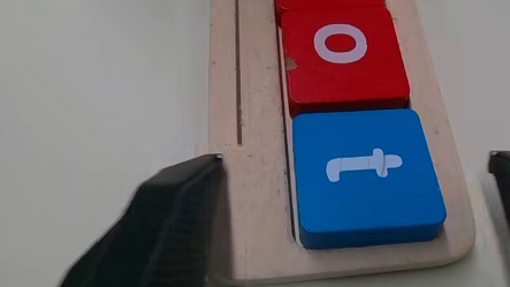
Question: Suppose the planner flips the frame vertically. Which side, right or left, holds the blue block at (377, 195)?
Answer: right

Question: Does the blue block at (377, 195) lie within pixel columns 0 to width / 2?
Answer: no

